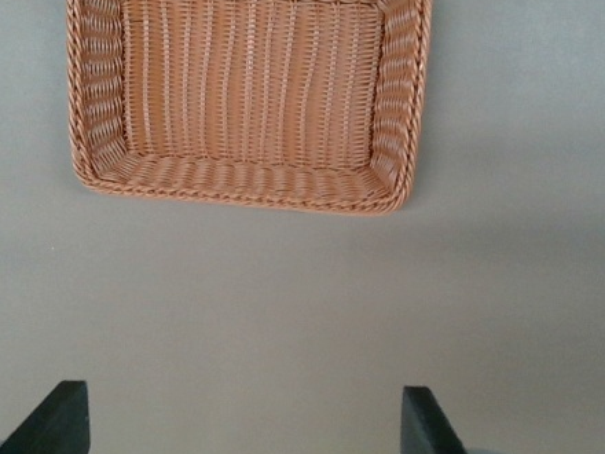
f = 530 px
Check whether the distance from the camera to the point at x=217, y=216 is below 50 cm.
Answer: no
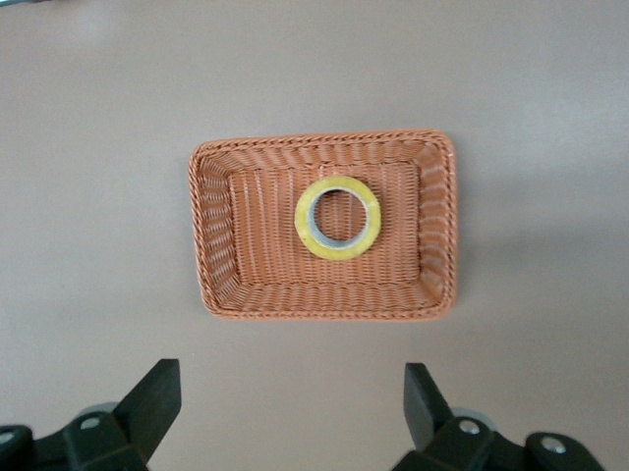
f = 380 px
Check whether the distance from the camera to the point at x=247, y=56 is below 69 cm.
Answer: yes
